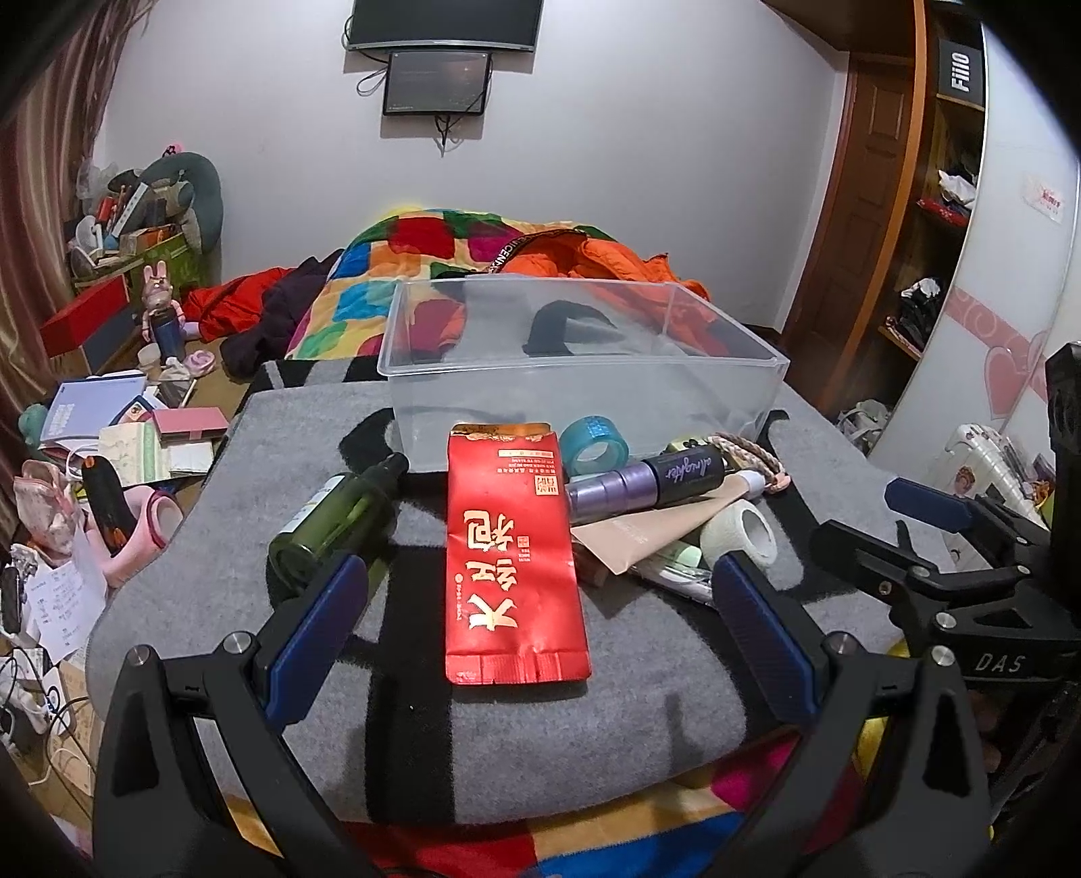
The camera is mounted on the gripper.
[request] Would the red packet located at column 515, row 626 go between two walls 0.1 meters apart?
[reply] yes
